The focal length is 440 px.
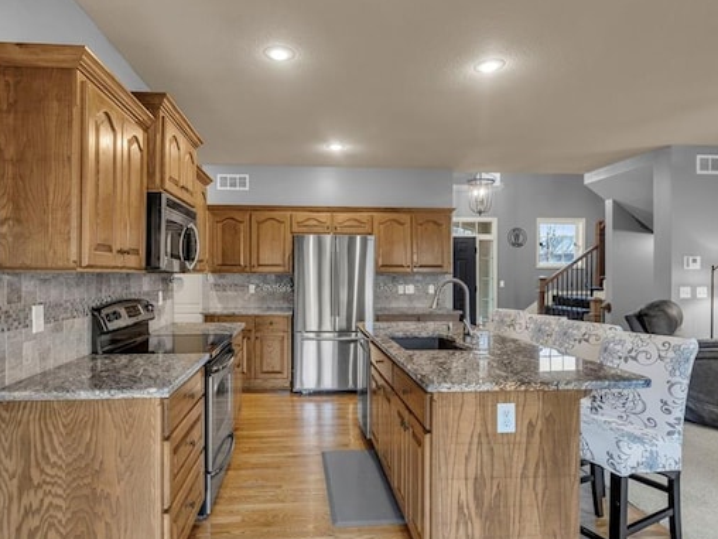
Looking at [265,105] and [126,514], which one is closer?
[126,514]

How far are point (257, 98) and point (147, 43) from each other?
96cm

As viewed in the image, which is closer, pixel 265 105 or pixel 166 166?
pixel 166 166

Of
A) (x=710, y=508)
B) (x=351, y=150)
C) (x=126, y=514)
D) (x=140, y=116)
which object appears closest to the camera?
(x=126, y=514)

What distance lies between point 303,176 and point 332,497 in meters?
3.86

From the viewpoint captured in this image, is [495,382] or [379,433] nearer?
[495,382]

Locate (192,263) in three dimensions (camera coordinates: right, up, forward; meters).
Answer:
(-1.10, 0.04, 2.85)

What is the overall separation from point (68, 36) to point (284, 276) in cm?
375

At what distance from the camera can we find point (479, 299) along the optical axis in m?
9.59

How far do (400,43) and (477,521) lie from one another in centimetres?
245

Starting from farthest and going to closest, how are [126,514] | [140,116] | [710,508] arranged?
[710,508]
[140,116]
[126,514]

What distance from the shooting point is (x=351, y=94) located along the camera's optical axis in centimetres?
327

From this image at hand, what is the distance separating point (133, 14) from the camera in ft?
7.19

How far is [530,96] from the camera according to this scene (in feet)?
11.1

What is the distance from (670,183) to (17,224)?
575 cm

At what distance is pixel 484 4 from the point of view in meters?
2.20

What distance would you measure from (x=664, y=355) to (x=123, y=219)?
101 inches

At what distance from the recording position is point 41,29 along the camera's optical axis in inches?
72.6

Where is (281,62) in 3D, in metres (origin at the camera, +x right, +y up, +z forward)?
(-0.49, 1.31, 2.76)

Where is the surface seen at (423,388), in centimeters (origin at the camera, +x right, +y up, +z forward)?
(26, -49, 184)

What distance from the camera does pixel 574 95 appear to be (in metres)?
3.37

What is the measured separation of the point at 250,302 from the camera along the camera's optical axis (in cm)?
550

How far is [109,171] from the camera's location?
73.5 inches
